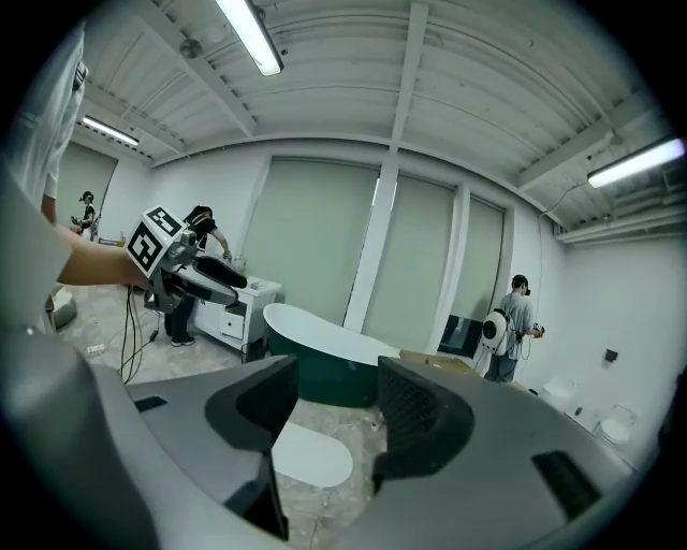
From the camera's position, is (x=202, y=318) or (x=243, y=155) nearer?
(x=202, y=318)

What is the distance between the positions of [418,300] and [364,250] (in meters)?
0.854

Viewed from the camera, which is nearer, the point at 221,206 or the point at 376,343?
the point at 376,343

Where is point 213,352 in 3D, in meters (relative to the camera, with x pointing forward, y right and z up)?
(1.303, -1.285, -0.757)

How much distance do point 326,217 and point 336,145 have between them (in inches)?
36.15

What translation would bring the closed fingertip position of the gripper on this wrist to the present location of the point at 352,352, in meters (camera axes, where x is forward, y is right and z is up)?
(1.430, 0.125, -0.698)

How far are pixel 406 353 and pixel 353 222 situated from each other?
148.1cm

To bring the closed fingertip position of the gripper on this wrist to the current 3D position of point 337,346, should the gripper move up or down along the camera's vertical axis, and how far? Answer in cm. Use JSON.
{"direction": "down", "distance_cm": 63.6}

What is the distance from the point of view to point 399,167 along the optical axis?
1.676 metres

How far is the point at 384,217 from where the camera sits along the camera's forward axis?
167.8 centimetres

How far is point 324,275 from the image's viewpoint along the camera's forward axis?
1865 mm

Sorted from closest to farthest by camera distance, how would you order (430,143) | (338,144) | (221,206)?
(430,143) < (338,144) < (221,206)

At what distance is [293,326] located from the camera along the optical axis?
1.525 metres

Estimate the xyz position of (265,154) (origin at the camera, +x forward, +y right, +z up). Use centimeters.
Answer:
(176.3, -100.9, 166.0)

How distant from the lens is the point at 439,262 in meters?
1.747

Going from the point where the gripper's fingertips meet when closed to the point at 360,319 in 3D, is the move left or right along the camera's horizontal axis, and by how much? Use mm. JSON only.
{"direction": "right", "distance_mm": 215}

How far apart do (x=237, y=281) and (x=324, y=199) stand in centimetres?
184.4

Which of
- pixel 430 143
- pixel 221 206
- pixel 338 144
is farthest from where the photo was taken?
pixel 221 206

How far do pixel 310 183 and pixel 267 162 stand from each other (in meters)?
0.727

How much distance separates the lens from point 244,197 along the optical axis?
1799 mm

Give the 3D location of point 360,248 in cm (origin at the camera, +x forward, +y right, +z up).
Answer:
(182.2, 21.9, 32.9)

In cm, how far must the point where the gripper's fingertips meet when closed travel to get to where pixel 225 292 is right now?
19.6

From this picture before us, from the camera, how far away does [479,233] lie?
168.1cm

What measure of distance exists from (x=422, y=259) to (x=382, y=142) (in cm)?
141.3

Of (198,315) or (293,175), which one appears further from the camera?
(293,175)

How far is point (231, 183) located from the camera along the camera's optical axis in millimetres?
1819

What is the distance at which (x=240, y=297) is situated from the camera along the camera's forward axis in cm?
130.8
